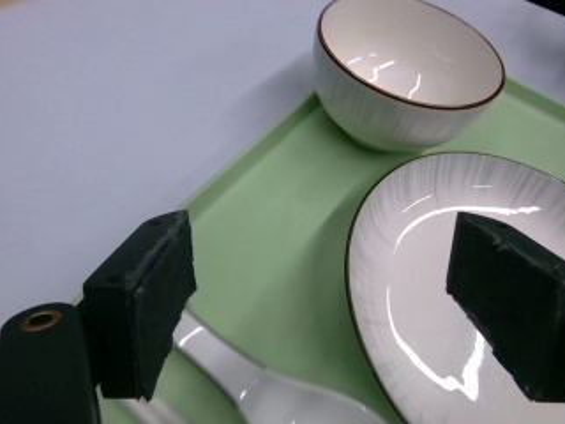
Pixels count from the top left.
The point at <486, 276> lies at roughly 8.6 centimeters from the camera.
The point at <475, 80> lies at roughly 23.3 centimeters from the camera.
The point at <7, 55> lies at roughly 26.6 centimeters from the camera.
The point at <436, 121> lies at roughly 20.2 centimeters from the camera.
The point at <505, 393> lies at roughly 18.3 centimeters from the camera.
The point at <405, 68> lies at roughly 26.7 centimeters from the camera.
